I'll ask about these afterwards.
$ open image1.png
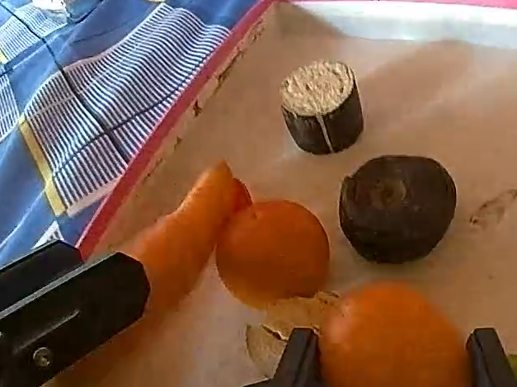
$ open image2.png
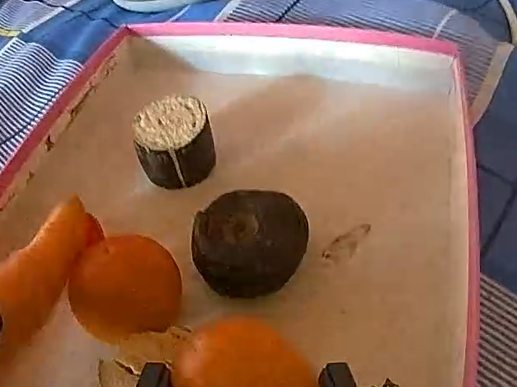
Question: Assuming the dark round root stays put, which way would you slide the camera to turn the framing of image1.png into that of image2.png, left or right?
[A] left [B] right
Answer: B

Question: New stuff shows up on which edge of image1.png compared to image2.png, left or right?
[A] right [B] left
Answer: B

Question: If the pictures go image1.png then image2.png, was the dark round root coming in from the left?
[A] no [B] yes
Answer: A

